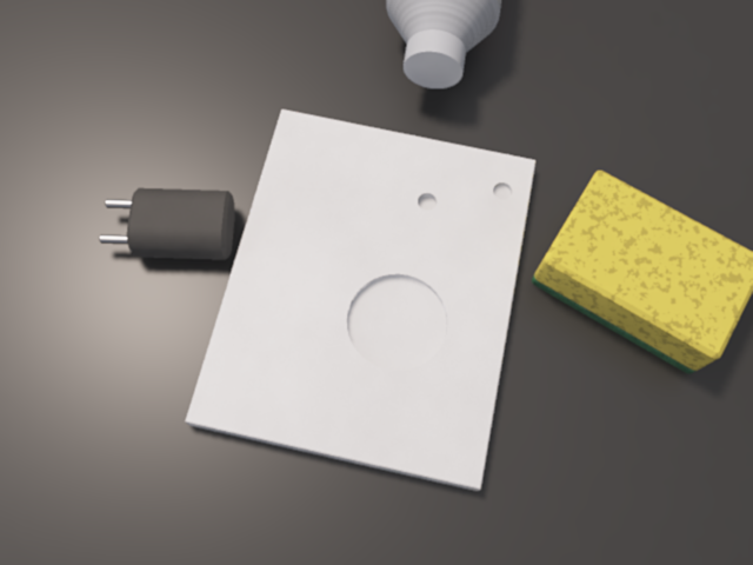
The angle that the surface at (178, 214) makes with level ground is 0°.
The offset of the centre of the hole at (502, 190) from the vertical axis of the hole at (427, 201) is 3.9 cm.
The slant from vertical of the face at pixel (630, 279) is 90°.
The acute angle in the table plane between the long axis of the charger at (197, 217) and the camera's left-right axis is 1°.
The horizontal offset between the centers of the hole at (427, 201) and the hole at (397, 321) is 6.5 cm.
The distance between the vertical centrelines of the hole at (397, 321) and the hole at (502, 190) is 8.7 cm.
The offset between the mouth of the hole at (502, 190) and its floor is 0.3 cm.
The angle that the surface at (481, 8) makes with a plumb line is 29°.
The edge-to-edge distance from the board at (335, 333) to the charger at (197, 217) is 0.4 cm.
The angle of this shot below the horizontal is 70°.
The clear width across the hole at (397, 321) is 4.8 cm.
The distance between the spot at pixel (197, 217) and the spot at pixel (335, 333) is 8.6 cm.
